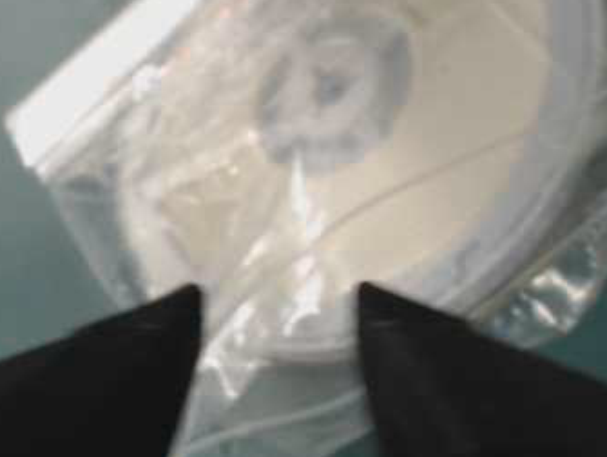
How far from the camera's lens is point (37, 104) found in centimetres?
45.9

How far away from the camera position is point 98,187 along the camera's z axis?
0.424m

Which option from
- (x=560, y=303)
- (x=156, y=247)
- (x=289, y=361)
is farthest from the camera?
(x=156, y=247)

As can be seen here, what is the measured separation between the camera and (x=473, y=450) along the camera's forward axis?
88 millimetres

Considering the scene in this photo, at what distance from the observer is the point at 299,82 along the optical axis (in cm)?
38.5

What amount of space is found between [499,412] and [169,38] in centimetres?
34.6

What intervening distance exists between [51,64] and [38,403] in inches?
14.83

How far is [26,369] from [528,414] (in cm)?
4.8

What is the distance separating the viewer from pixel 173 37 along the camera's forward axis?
16.75 inches

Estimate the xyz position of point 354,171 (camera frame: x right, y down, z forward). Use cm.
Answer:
(1.6, -1.7, 36.3)

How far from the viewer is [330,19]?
1.265 feet

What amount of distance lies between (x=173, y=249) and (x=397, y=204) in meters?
0.085

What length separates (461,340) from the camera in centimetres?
12.1

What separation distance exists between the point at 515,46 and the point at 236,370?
0.421ft

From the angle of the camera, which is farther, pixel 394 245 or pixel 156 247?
pixel 156 247

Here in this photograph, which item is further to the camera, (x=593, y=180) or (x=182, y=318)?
(x=593, y=180)

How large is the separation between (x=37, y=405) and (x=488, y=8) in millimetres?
276

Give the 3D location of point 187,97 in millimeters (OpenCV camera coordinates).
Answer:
(-40, -46, 412)

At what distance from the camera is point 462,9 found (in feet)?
1.174

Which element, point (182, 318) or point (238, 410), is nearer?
point (182, 318)

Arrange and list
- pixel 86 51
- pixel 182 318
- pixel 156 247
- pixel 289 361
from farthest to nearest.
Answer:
pixel 86 51, pixel 156 247, pixel 289 361, pixel 182 318

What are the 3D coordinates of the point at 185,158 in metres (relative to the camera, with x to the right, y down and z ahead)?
(-0.040, -0.024, 0.404)

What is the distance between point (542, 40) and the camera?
339mm
